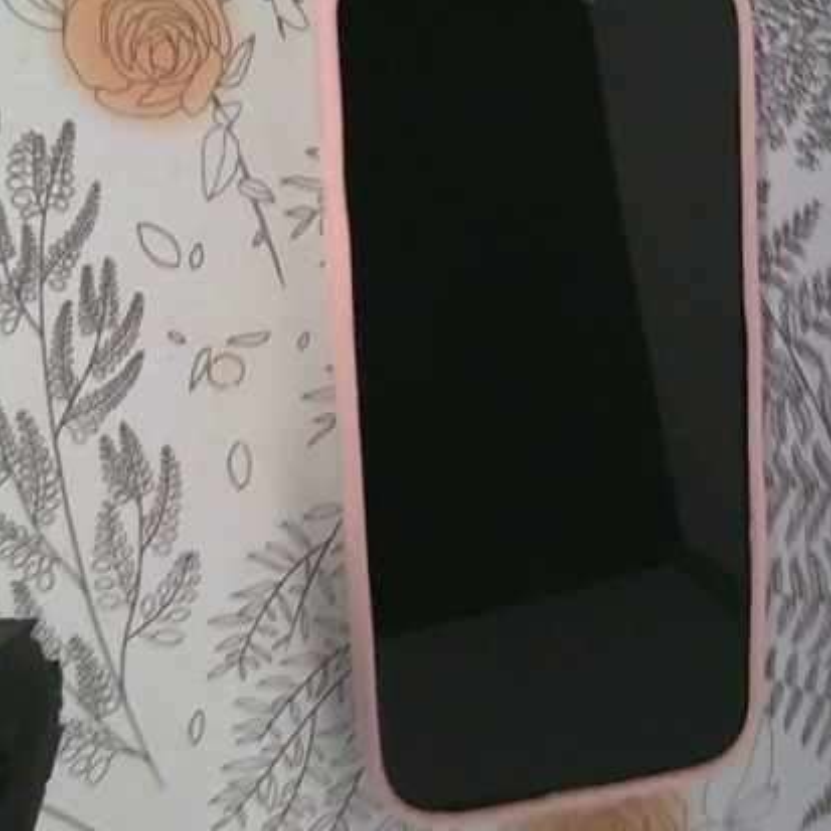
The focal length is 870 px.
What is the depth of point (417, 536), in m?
0.145
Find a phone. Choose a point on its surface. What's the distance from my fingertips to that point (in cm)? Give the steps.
Where the fingertips would meet: pixel (469, 663), depth ~ 9.5 cm
Phone: pixel (540, 77), depth ~ 14.3 cm
Forward = object depth - fingertip depth = 14.3 - 9.5 = 4.8 cm
Right of the fingertips ~ 1.3 cm
Down from the fingertips ~ -8.0 cm
Straight-line distance = sqrt(forward**2 + right**2 + down**2) = sqrt(4.8**2 + 1.3**2 + (-8.0)**2) = 9.4 cm
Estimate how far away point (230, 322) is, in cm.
14.7
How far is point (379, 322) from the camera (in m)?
0.140
